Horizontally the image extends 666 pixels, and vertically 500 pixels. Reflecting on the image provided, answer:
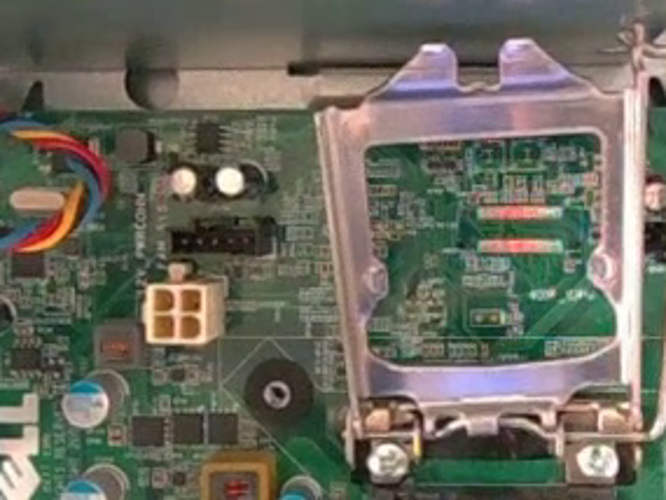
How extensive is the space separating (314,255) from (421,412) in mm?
33

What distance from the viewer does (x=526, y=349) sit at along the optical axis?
159 millimetres

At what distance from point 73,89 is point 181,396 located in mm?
60

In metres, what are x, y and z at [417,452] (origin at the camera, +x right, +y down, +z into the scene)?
(0.015, 0.035, 0.160)

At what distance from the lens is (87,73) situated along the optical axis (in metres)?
0.176

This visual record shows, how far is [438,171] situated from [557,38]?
0.032 metres

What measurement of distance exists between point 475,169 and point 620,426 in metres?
0.051

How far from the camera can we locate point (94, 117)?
16.8cm

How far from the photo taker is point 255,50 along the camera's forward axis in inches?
6.05

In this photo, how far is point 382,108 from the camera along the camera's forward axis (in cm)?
13.5

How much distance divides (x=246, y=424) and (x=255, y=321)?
0.018 m

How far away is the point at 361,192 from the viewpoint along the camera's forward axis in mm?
146

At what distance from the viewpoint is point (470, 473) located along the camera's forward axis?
15.7 cm

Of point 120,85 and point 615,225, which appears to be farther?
point 120,85

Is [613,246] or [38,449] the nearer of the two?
[613,246]

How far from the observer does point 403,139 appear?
0.138 m

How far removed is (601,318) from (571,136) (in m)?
0.032

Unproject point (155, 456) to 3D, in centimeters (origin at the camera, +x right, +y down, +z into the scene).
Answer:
(-3.1, 3.6, 16.9)

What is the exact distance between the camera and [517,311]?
15.9cm

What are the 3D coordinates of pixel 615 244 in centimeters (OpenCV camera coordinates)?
(4.6, -0.1, 14.6)
